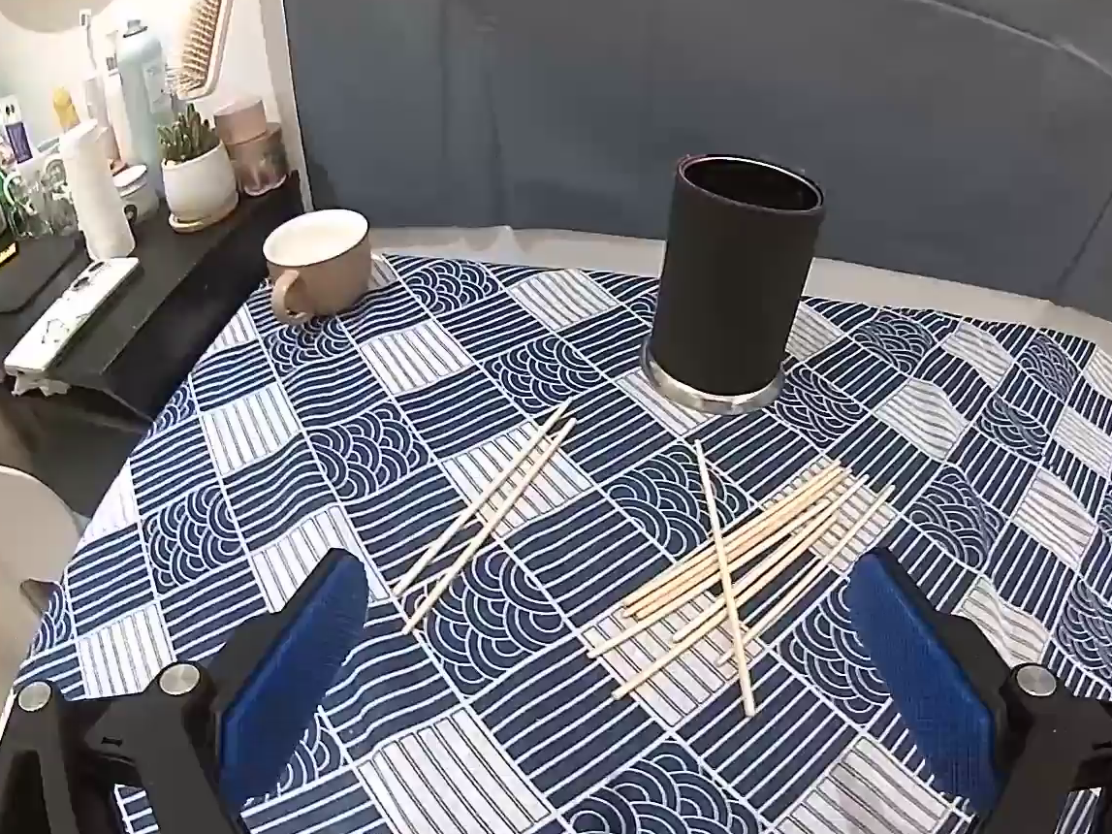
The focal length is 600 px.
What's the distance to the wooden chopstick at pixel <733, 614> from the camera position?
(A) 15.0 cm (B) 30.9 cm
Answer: B
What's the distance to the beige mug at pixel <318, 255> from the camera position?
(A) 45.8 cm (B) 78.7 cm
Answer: A
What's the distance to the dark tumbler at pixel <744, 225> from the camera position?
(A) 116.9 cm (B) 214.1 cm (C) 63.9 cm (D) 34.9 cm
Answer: D
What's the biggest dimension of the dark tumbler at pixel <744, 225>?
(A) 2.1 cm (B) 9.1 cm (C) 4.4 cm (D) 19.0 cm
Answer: D
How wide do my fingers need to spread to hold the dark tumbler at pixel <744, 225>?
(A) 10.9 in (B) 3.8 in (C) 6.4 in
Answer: B
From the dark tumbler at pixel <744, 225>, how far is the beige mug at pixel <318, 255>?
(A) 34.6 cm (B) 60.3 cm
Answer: A
